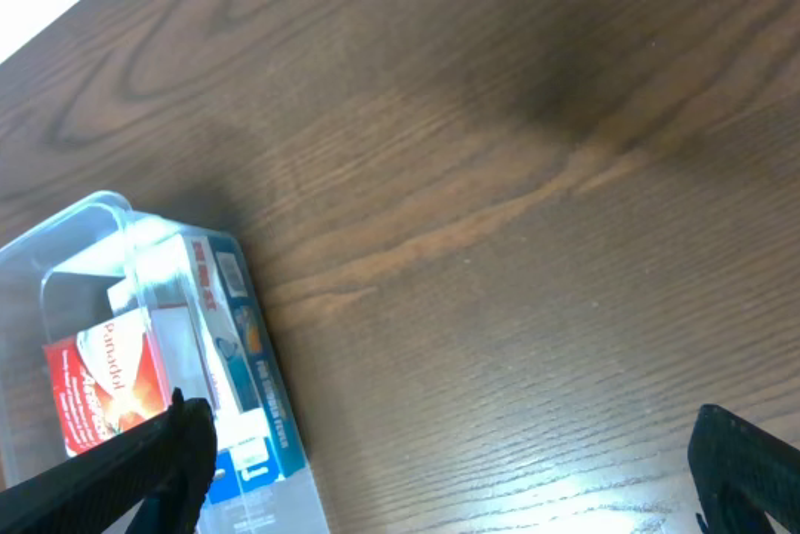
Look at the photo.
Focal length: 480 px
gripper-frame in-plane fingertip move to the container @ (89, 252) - left 9.3 inches, down 2.0 inches
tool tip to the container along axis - 8.3 inches
